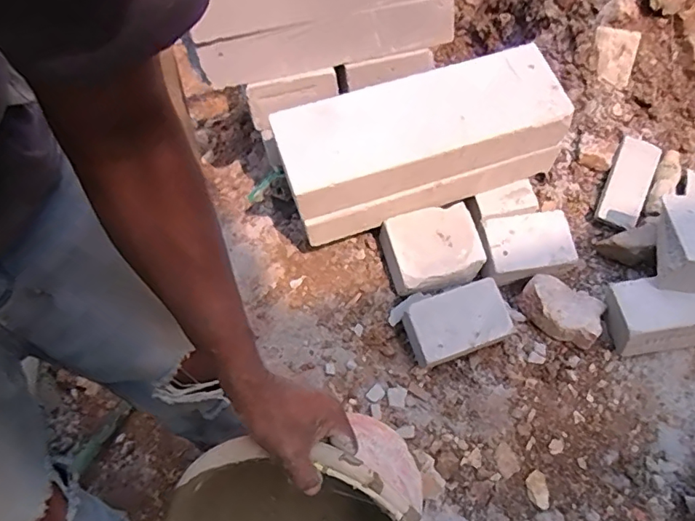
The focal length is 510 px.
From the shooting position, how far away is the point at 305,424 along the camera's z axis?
17.65 inches

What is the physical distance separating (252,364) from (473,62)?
1.02 meters

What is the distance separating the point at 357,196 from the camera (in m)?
1.14

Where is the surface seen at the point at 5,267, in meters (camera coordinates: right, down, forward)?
(-0.301, 0.009, 0.487)

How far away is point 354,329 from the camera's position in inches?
47.57

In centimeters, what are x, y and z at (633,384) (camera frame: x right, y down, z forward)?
(63.2, 27.4, 106.6)

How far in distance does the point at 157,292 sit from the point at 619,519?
0.99 metres

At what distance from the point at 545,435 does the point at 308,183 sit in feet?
2.35

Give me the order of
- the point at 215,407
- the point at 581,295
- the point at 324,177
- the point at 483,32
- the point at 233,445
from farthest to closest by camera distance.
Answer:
the point at 483,32
the point at 581,295
the point at 324,177
the point at 215,407
the point at 233,445

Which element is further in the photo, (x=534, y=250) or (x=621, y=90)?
(x=621, y=90)

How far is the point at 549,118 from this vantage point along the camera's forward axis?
1.10 m

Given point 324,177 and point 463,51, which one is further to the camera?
point 463,51

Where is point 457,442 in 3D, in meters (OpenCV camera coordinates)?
(0.233, 0.385, 1.043)

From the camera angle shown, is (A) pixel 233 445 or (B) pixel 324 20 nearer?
(A) pixel 233 445

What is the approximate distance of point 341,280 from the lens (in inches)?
50.81

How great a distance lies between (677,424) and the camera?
1.00m

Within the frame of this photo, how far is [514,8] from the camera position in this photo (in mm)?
1653

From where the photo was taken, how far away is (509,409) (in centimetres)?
105.5

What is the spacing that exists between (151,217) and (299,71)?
0.92 m

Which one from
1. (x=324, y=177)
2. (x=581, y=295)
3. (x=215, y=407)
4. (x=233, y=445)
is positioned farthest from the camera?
(x=581, y=295)

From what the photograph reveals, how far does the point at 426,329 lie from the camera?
41.87 inches

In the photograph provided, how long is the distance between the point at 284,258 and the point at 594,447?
0.87 m

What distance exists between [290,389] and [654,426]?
92.0cm
